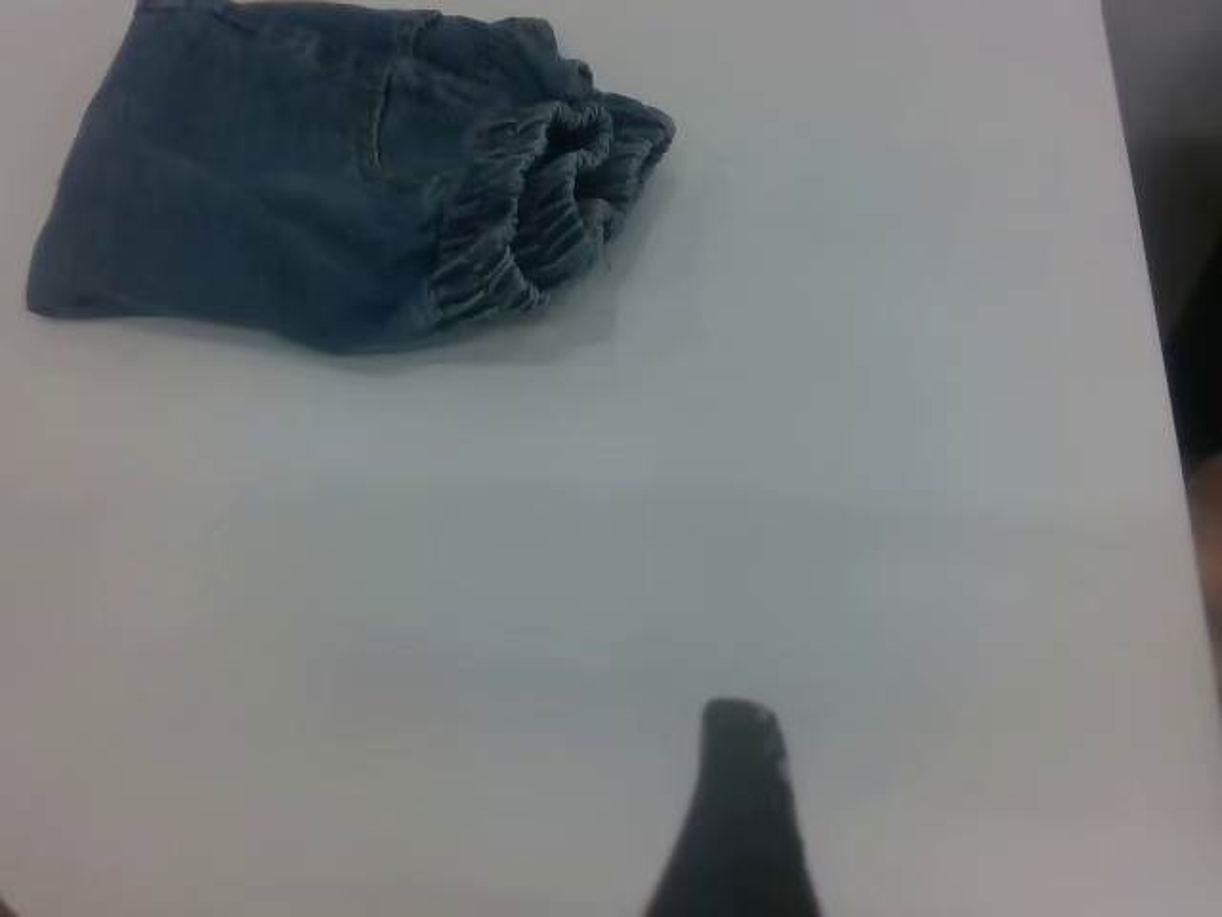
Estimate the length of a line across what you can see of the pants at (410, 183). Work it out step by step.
True size ≈ 27.3 cm
Edge pixels: (68, 157), (635, 201)
Size in the image = √((635 − 68)² + (201 − 157)²) = 569 px
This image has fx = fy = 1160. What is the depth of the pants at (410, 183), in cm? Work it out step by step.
Depth = focal length × true size / size in the image = 1160 × 27.3 / 569 = 55.7 cm
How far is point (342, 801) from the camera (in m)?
0.409
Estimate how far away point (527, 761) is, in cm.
41.7
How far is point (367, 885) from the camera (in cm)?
39.4
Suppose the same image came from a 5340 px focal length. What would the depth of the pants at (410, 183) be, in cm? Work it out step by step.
Depth = focal length × true size / size in the image = 5340 × 27.3 / 569 = 256.2 cm
